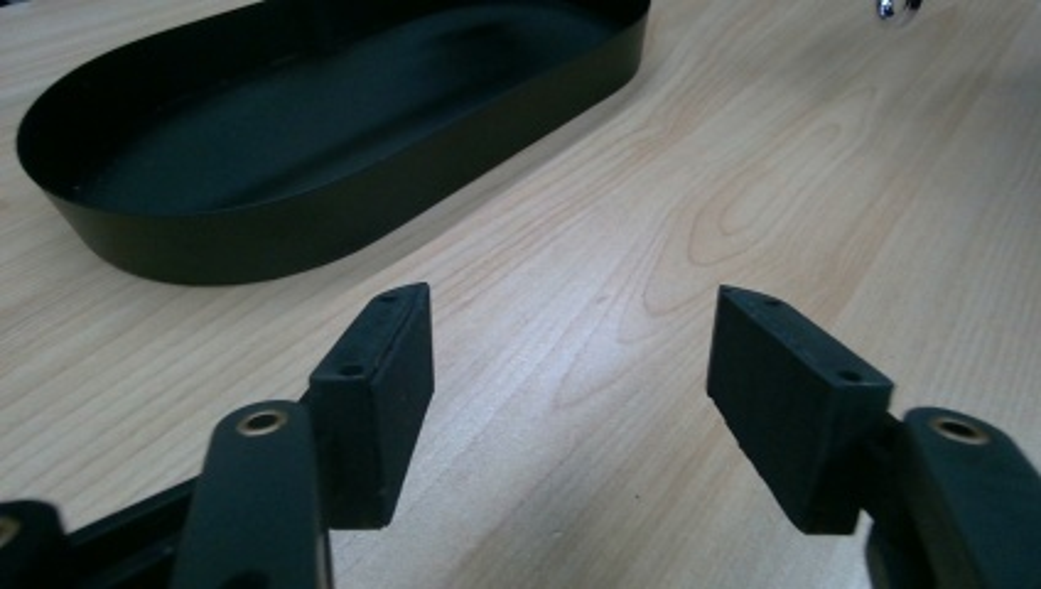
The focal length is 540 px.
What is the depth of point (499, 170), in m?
0.22
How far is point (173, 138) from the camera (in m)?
0.23
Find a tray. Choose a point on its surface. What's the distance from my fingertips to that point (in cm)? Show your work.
Where the fingertips would meet: pixel (566, 330), depth ≈ 11.4 cm
Tray: pixel (244, 231), depth ≈ 16.4 cm
Forward = object depth - fingertip depth = 16.4 - 11.4 = 5.0 cm
Right of the fingertips ≈ -9.5 cm
Down from the fingertips ≈ -2.7 cm
Straight-line distance = √(forward² + right² + down²) = √(5.0² + (-9.5)² + (-2.7)²) = 11.1 cm
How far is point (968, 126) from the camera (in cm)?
24.5
